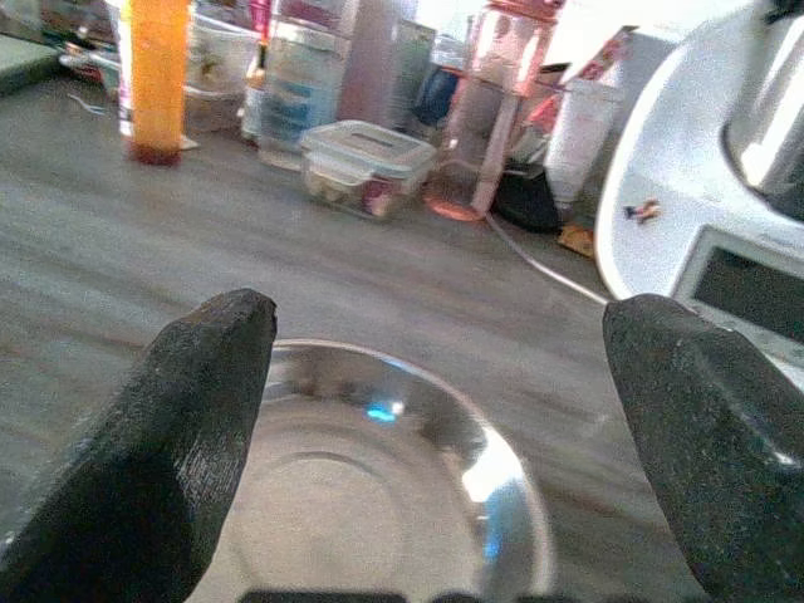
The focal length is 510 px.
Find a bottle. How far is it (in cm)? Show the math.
Location: (511, 34)
Endpoints: (457, 92), (517, 112)
Span in pixels = √((517 − 457)² + (112 − 92)²) = 63 px
True span ≈ 6.4 cm
Distance = focal length × true span / span in pixels = 510 × 6.4 / 63 = 51.8 cm
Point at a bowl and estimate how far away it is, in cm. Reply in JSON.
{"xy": [381, 486], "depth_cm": 20.5}
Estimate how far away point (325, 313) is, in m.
0.31
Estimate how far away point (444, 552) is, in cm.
18.6
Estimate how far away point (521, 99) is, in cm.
51.6
